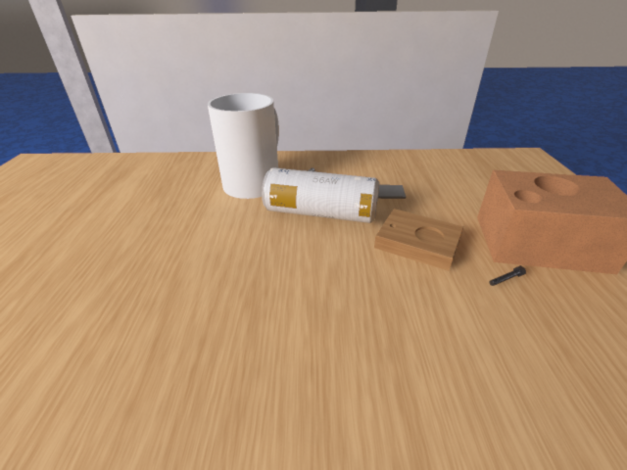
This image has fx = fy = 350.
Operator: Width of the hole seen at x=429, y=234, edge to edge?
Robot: 3.0 cm
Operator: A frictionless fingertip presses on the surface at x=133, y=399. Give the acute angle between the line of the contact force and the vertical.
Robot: 0°
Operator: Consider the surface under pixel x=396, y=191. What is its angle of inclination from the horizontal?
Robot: 1°
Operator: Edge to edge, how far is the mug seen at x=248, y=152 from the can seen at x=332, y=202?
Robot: 1.6 cm
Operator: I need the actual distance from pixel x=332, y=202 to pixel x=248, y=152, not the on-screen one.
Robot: 12.6 cm
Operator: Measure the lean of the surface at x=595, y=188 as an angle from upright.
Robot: 90°
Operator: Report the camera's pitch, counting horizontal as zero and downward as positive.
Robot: 37°
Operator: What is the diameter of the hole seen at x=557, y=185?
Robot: 4.2 cm
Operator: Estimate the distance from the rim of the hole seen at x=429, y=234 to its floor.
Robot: 0.3 cm
